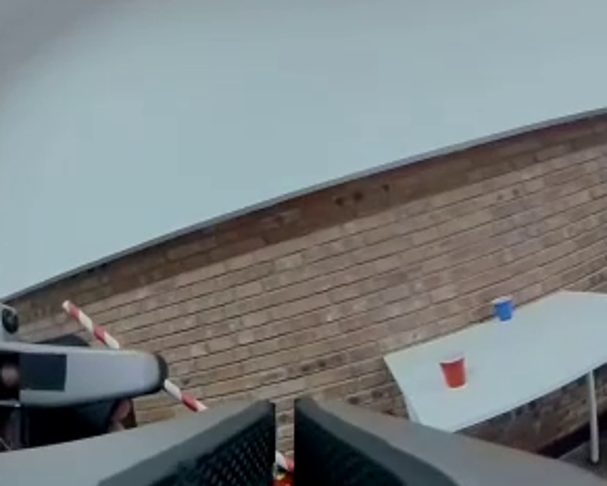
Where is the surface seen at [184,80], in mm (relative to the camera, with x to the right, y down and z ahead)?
(-495, -690, 1181)

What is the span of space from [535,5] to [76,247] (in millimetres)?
2495

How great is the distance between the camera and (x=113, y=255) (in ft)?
3.911

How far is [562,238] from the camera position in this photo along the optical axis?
121.1 cm

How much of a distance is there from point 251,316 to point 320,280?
0.320m

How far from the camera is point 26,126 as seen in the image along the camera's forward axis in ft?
3.949

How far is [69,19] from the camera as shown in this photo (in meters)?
1.203

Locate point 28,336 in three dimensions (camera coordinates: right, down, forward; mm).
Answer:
(-1489, 517, 1317)

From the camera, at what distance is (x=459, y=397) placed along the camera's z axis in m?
0.707

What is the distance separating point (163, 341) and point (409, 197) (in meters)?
1.230

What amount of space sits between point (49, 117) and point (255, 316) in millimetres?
1386

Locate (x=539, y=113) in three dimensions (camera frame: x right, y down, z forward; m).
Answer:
(1.011, -0.547, 1.125)

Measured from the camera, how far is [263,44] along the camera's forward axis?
118.5 centimetres

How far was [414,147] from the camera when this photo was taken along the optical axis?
114.1 cm

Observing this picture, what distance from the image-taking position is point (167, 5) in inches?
47.23

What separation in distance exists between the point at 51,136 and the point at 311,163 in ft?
4.100

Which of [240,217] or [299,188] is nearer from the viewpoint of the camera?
[299,188]

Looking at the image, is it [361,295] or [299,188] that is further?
[361,295]

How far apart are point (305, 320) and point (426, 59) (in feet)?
3.919

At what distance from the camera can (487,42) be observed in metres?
1.166
